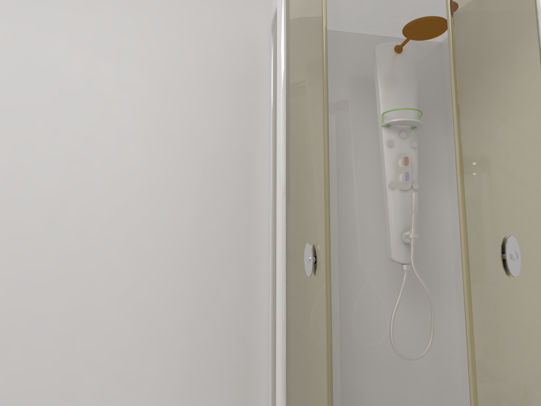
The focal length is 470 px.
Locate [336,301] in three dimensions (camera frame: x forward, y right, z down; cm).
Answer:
(202, 28, 42)

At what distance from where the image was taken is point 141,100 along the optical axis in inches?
79.2

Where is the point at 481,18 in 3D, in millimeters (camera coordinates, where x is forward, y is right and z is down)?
(1343, 604, -529)

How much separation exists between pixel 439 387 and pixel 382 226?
2.43 ft

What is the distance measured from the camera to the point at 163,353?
1870 mm

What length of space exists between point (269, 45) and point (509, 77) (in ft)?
3.77

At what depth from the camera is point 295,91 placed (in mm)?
1675

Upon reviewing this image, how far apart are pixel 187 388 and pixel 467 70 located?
1.53 metres

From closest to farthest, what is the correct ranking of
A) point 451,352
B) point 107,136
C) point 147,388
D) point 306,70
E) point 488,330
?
point 488,330
point 306,70
point 147,388
point 107,136
point 451,352

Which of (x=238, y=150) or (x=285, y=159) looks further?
(x=238, y=150)

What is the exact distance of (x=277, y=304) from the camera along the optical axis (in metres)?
1.63

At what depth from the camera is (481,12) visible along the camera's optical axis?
1.35 meters

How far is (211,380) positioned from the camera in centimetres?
189

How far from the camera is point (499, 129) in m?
1.29

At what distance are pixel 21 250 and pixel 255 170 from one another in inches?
39.0

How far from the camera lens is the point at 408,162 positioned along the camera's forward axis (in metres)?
1.95

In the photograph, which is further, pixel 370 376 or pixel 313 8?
pixel 370 376

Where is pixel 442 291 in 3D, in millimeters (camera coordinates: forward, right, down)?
(2123, 782, 399)

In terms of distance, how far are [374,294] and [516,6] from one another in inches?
48.1

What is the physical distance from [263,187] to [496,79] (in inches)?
40.9

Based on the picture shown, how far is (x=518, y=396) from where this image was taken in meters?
1.18

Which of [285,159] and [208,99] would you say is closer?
[285,159]

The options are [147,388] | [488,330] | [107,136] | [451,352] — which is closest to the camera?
[488,330]
